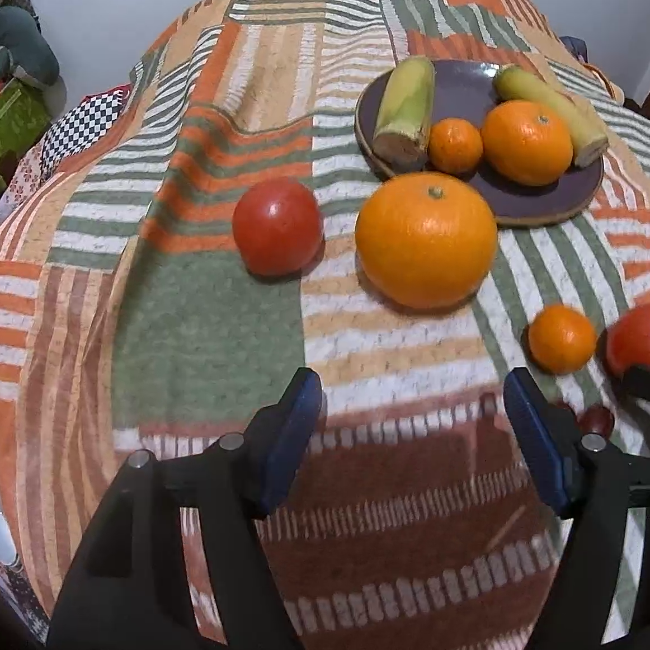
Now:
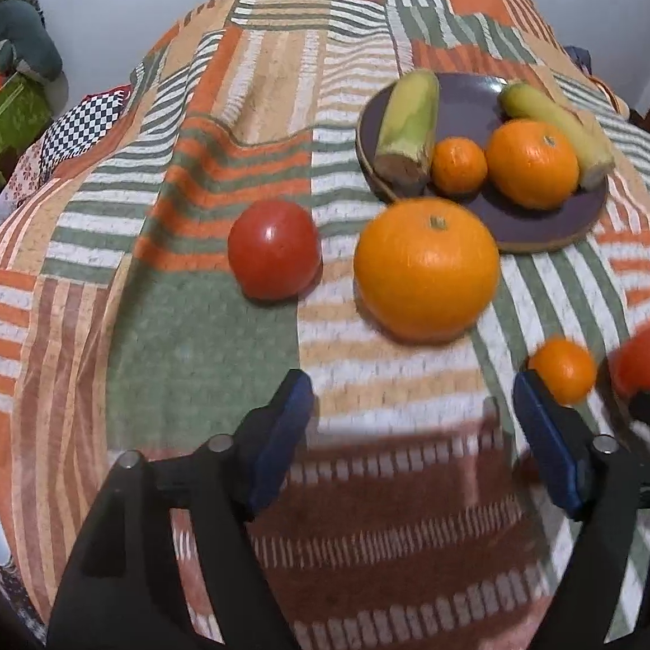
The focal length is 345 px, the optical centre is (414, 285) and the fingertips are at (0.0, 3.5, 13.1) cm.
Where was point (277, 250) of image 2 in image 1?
[280, 226]
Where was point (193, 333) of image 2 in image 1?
[198, 310]
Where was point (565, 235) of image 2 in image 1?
[562, 211]
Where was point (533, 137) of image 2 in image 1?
[527, 117]
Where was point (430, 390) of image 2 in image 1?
[432, 357]
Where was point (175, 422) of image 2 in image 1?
[181, 396]
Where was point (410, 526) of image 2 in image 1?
[415, 494]
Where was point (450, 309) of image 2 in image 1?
[449, 274]
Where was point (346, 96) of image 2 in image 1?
[344, 84]
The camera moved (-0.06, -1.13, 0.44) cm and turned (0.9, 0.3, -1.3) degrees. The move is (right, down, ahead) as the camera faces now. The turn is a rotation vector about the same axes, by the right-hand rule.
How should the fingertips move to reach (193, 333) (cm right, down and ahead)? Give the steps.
In image 1: (198, 310)
Lens distortion: too large to triangulate
Depth ~ 14.6 cm
Right of the camera ~ -11.1 cm
Down from the camera ~ 2.4 cm
Offset = (right, down, depth) - fingertips = (-11.1, 2.4, 14.6) - (0.0, 3.5, 13.1) = (-11.1, -1.1, 1.5) cm
If I closed now, would that point be between the fingertips? no
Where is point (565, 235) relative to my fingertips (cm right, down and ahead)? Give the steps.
In image 1: (562, 211)
Lens distortion: too large to triangulate
Depth ~ 20.3 cm
Right of the camera ~ 9.6 cm
Down from the camera ~ -3.2 cm
Offset = (right, down, depth) - fingertips = (9.6, -3.2, 20.3) - (0.0, 3.5, 13.1) = (9.6, -6.7, 7.2) cm
If I closed now, would that point be between the fingertips? no
